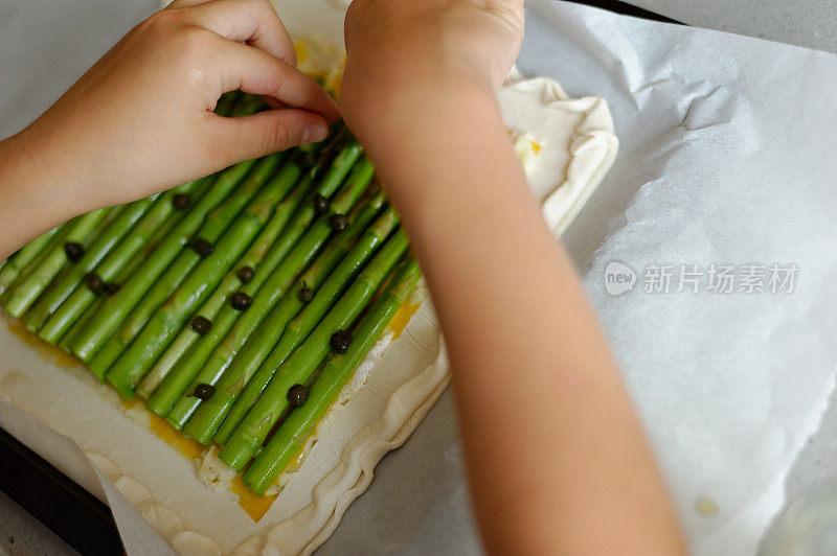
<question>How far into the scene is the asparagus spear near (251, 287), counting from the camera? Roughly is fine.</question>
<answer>About 46 cm</answer>
